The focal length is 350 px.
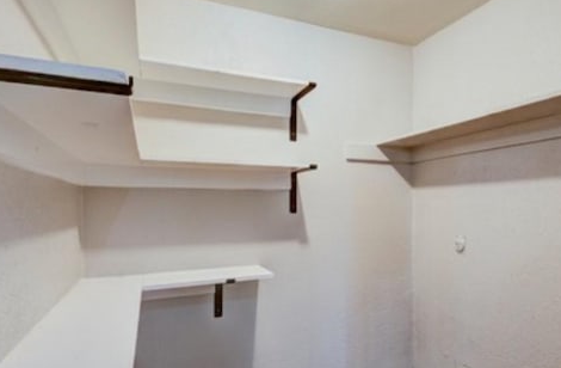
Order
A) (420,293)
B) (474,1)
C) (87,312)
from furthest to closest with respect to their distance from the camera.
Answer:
(420,293) > (474,1) > (87,312)

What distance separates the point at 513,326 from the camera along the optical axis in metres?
1.63

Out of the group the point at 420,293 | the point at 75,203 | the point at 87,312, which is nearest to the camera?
the point at 87,312

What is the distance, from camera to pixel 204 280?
1.62 meters

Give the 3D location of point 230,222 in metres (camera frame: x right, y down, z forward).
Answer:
(-0.27, 0.21, 1.90)

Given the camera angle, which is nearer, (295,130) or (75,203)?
(75,203)

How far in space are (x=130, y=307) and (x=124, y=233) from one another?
0.62m

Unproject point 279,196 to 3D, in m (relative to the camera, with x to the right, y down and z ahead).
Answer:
(0.00, 0.08, 2.01)

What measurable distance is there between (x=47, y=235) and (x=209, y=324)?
99cm

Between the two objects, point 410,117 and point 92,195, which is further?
point 410,117

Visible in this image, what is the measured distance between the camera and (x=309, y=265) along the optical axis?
6.74 feet

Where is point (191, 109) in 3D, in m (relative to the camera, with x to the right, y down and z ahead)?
(-0.45, -0.38, 1.86)

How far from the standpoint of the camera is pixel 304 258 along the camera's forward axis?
2048 millimetres

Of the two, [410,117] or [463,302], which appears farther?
[410,117]

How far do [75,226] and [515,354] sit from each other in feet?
6.91

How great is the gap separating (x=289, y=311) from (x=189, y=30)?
1.61m

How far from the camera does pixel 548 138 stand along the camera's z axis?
1.53 m

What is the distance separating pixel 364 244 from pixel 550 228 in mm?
963

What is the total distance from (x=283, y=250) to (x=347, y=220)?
45 cm

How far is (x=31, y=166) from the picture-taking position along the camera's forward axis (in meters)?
0.93

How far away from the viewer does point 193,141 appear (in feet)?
6.08

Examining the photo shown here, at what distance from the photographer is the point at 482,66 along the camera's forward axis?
1908 mm

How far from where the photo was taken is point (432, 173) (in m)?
2.19
